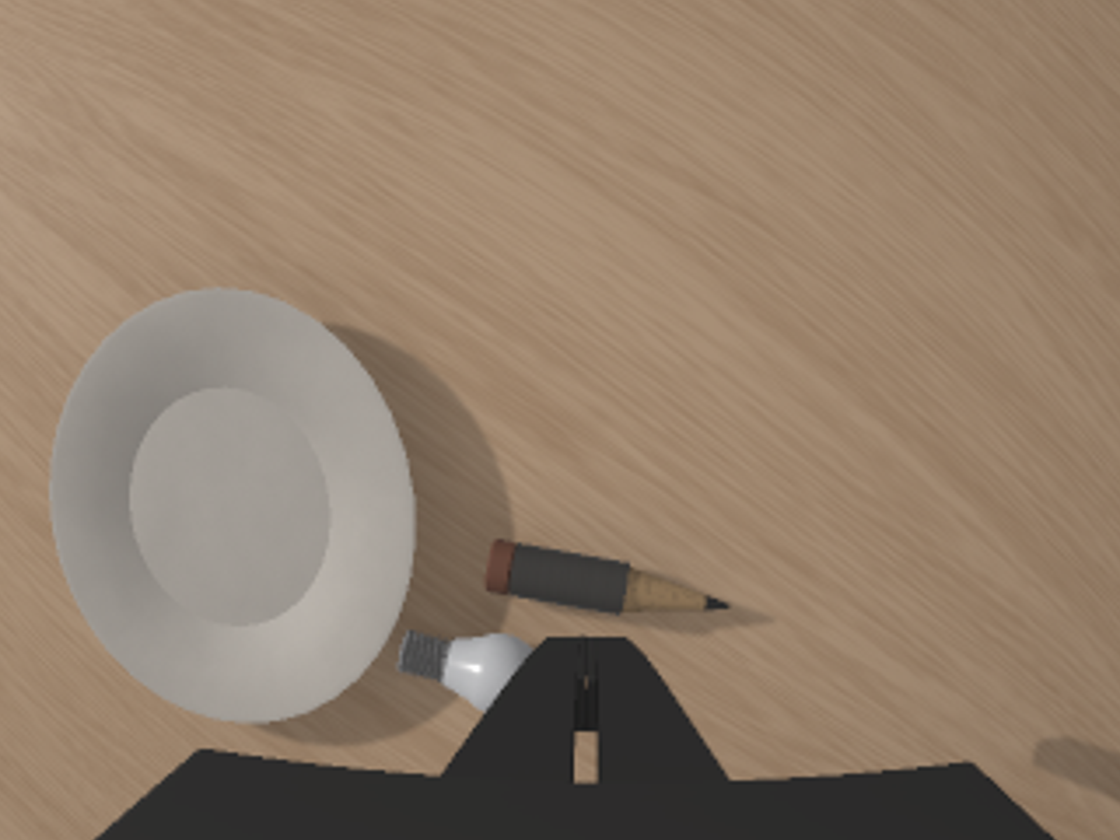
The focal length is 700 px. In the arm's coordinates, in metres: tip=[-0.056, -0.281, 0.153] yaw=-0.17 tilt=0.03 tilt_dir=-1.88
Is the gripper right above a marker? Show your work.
Marker: pixel (586, 582)
Going straight down, the gripper lands at: (590, 567)
Gap right in the picture ≈ -0.001 m
Gap up in the picture ≈ -0.004 m
Picture right, in the arm's axes = (cos(yaw), sin(yaw)) = (cos(-0.17), sin(-0.17)) = (0.986, -0.169)
Picture up, in the arm's axes = (-sin(yaw), cos(yaw)) = (0.169, 0.986)
Move = gap right × picture right + gap up × picture up = -0.001 × (0.986, -0.169) + (-0.004) × (0.169, 0.986) = (-0.002, -0.004) m
Goal = tip + move = (-0.056, -0.281) + (-0.002, -0.004) = (-0.058, -0.285) m
Length of the move = √((-0.002)² + (-0.004)²) = 0.004 m
Lined up (within 0.02 m)? 0.004 < 0.02, so yes
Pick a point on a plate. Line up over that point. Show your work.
Plate: pixel (232, 505)
Going straight down, the gripper lands at: (590, 567)
Gap right in the picture ≈ -0.139 m
Gap up in the picture ≈ 0.017 m
Picture right, in the arm's axes = (cos(yaw), sin(yaw)) = (cos(-0.17), sin(-0.17)) = (0.986, -0.169)
Picture up, in the arm's axes = (-sin(yaw), cos(yaw)) = (0.169, 0.986)
Move = gap right × picture right + gap up × picture up = -0.139 × (0.986, -0.169) + 0.017 × (0.169, 0.986) = (-0.134, 0.040) m
Goal = tip + move = (-0.056, -0.281) + (-0.134, 0.040) = (-0.190, -0.241) m
Length of the move = √((-0.134)² + 0.040²) = 0.140 m
Lined up already (within 0.02 m)? 0.140 ≥ 0.02, so no
